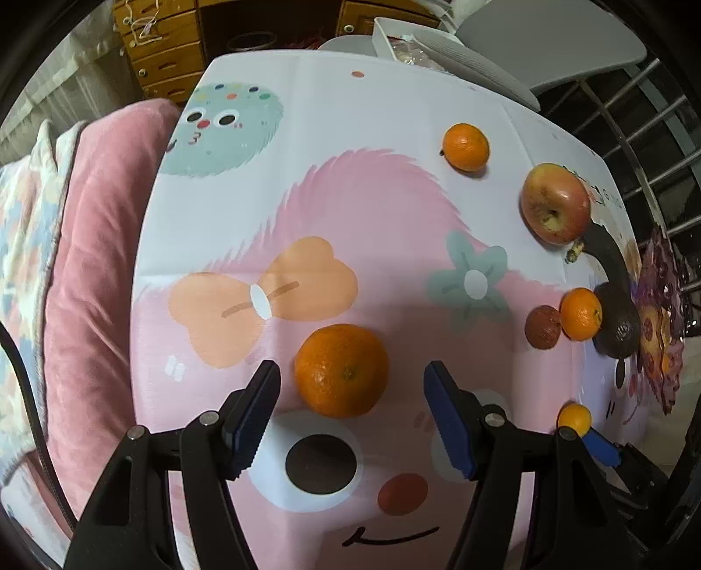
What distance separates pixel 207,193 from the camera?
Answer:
0.151 m.
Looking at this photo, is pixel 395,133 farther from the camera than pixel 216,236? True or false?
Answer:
True.
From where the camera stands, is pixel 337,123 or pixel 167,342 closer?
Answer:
Pixel 167,342.
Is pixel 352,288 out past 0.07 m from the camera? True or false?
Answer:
True.
